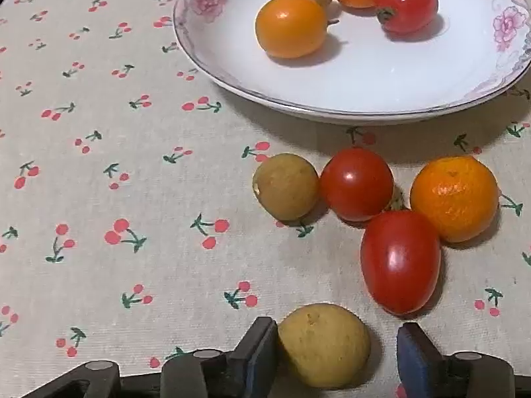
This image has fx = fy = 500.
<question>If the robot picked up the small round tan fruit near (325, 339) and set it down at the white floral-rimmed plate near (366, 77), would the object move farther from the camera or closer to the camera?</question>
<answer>farther</answer>
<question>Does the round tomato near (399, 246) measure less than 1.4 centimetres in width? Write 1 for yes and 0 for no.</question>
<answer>0</answer>
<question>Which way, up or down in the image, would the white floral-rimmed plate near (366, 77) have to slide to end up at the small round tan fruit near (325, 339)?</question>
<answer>down</answer>
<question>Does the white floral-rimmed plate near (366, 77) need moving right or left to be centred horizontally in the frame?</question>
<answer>left</answer>
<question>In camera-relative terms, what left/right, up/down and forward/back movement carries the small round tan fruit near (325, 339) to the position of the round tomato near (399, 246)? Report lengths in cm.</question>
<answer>2.5 centimetres right, then 2.7 centimetres up, then 2.1 centimetres forward</answer>
